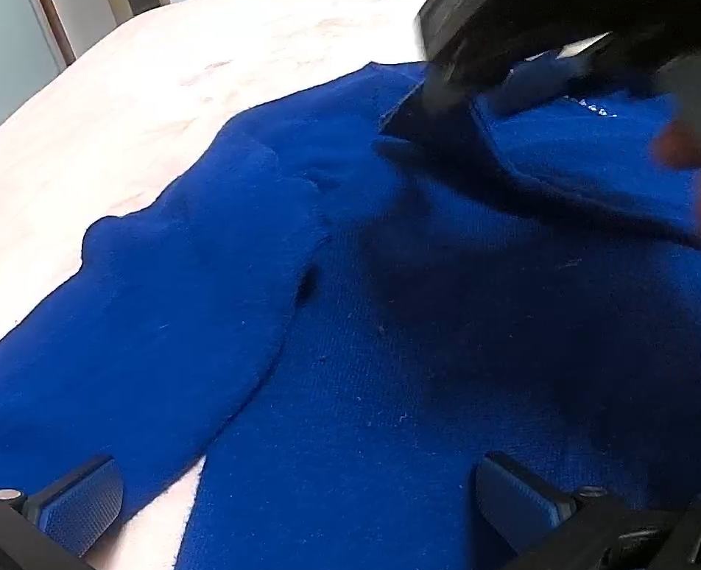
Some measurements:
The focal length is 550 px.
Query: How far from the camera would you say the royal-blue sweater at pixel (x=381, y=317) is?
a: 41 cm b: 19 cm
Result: b
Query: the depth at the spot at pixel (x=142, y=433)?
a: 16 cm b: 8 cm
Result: a
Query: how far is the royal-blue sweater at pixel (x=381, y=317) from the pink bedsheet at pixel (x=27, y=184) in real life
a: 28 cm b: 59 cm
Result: a
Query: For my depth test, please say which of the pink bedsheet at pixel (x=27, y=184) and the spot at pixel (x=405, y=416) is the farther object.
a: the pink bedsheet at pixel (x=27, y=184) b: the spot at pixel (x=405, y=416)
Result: a
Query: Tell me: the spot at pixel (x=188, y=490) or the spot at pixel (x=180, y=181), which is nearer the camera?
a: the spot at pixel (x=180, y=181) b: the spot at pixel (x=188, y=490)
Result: b
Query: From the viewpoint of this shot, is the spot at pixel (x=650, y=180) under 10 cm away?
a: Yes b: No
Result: b
